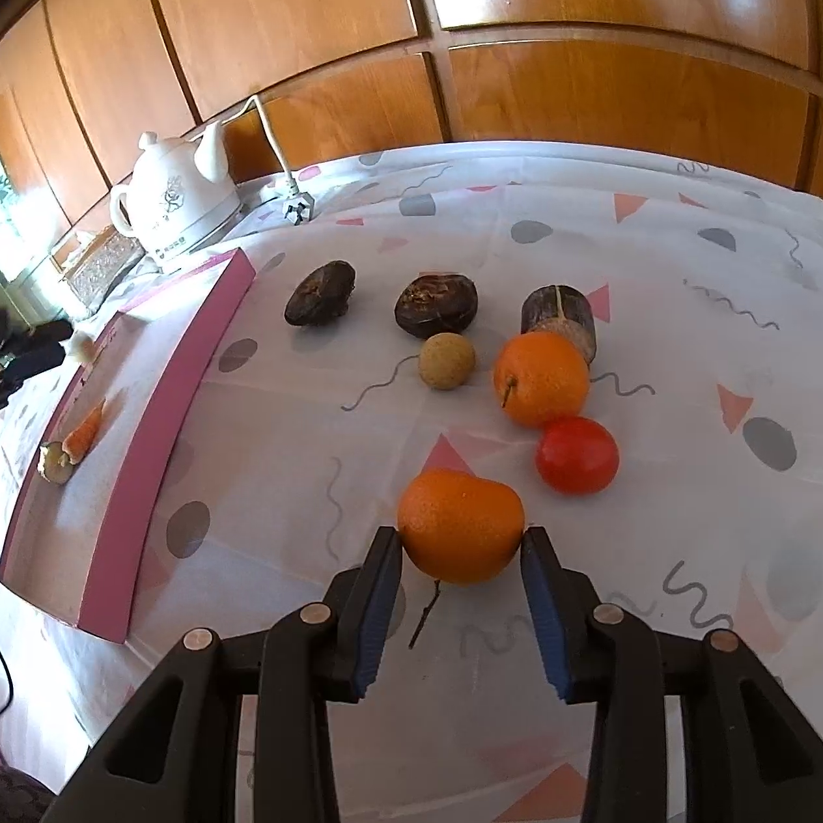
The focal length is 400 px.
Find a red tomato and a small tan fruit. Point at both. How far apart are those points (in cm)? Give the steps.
Red tomato: at (577, 455), depth ≈ 13.7 cm
Small tan fruit: at (446, 361), depth ≈ 17.7 cm
Difference across the image ≈ 6.2 cm
Depth difference = 17.7 - 13.7 = 4.0 cm
Straight-line distance = √(difference across the image² + depth difference²) = √(6.2² + 4.0²) = 7.4 cm
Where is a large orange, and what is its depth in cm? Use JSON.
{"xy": [461, 525], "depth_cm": 11.0}
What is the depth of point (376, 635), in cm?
7.8
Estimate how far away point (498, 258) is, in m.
0.24
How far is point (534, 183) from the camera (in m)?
0.30
